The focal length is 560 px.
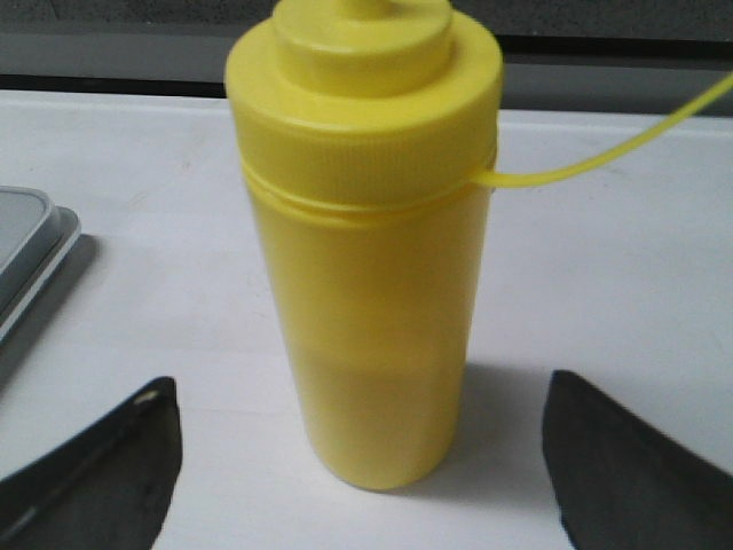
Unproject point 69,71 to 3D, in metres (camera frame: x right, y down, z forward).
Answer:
(-0.229, -0.148, 0.444)

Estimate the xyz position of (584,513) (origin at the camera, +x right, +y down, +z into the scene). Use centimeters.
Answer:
(3.8, 4.3, 9.7)

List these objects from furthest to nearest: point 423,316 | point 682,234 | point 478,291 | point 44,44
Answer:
point 44,44 → point 682,234 → point 478,291 → point 423,316

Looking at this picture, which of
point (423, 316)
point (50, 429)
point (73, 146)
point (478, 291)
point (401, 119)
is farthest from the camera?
point (73, 146)

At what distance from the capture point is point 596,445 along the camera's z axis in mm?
92

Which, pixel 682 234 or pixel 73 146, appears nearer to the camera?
pixel 682 234

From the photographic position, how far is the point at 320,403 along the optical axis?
190mm

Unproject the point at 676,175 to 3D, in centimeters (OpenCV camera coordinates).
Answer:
(19.3, -5.3, 35.0)

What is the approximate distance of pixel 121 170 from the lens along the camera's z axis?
1.243ft

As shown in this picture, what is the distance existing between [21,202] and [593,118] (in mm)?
361

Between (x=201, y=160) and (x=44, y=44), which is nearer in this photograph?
(x=201, y=160)

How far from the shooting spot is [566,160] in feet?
1.196

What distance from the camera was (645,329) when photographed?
269 mm

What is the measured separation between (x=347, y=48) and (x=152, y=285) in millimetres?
229

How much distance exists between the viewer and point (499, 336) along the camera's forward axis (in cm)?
27.0

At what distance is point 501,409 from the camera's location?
243 millimetres

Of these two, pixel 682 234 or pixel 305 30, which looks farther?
pixel 682 234

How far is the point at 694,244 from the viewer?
1.010 feet

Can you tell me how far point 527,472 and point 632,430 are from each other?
148 mm

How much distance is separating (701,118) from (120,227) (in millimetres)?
389

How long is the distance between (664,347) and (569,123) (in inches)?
7.47

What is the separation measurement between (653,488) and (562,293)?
22.1cm

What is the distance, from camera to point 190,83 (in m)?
0.435
